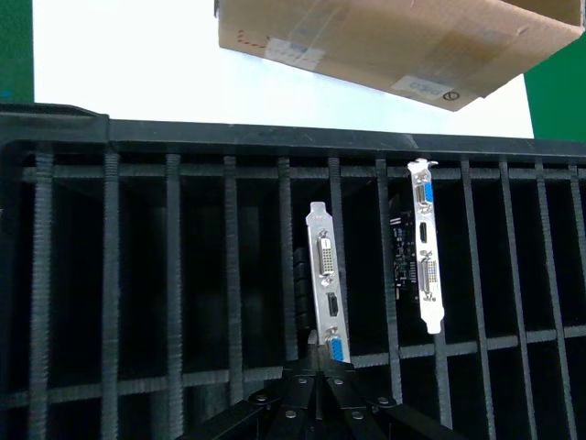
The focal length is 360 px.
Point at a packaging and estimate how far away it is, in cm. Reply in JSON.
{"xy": [442, 54], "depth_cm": 35.4}
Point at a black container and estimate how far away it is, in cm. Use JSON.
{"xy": [92, 231], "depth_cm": 26.5}
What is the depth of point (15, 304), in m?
0.212
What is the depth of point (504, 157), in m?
0.295
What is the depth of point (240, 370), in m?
0.243
